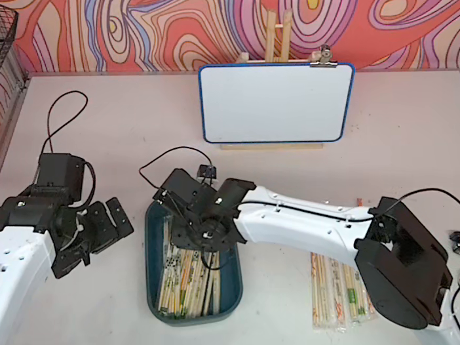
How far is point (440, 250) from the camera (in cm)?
56.1
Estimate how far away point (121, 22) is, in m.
1.153
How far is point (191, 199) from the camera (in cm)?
70.4
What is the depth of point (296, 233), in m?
0.582
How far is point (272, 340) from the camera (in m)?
0.834
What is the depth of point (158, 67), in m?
1.251
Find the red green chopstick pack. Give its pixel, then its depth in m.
(320, 267), 0.902 m
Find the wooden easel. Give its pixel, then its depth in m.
(282, 56), 0.913 m
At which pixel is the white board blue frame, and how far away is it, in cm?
(260, 103), 96.4 cm
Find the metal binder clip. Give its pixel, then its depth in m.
(323, 58), 0.885 m
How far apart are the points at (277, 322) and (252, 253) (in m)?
0.138
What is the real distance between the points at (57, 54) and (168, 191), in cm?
67.3
